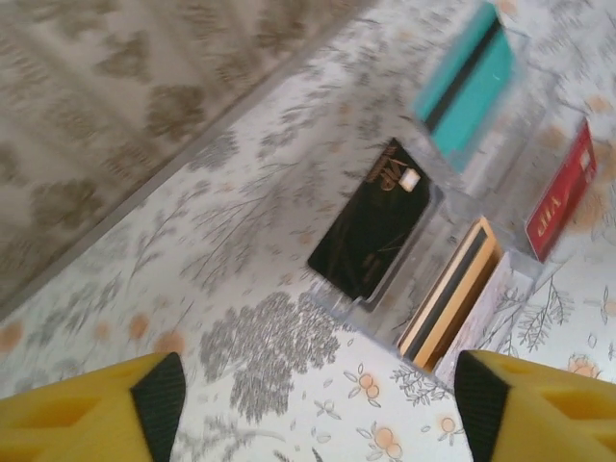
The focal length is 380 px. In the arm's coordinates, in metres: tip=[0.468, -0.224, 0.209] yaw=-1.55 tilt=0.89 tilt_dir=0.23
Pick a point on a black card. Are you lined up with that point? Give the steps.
Black card: pixel (375, 231)
Going straight down, the gripper lands at: (384, 385)
Error right in the image ≈ 0.011 m (measured parallel to the ground, though from here the point appears left of the landing spot)
Error up in the image ≈ 0.075 m
Image right, in the arm's axes = (cos(yaw), sin(yaw)) = (cos(-1.55), sin(-1.55)) = (0.021, -1.000)
Image up, in the arm's axes = (-sin(yaw), cos(yaw)) = (1.000, 0.021)
Move = error right * image right + error up * image up = 0.011 * (0.021, -1.000) + 0.075 * (1.000, 0.021) = (0.075, -0.009) m
Goal = tip + move = (0.468, -0.224) + (0.075, -0.009) = (0.543, -0.233) m
Distance to move = sqrt(0.075^2 + (-0.009)^2) = 0.076 m
Lined up (within 0.02 m)? 0.076 >= 0.02, so no
